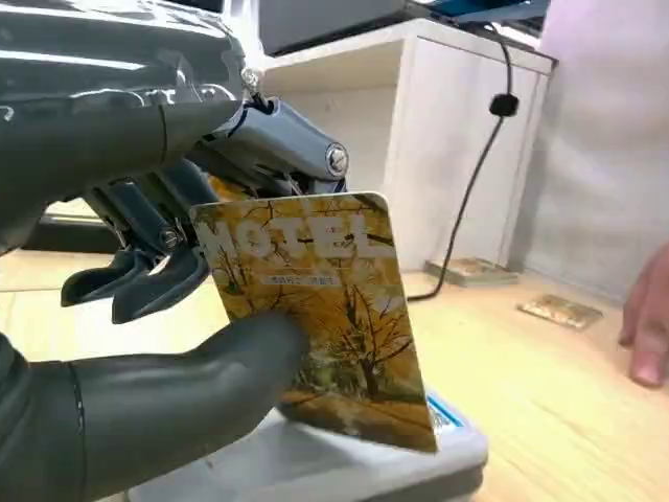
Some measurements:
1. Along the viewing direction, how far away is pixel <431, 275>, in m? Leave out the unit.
0.490
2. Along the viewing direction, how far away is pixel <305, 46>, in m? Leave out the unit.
0.603
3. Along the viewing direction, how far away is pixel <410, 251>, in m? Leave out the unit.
0.485
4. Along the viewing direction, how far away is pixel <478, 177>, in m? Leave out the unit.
0.513
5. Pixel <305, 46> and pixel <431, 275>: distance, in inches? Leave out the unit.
13.7
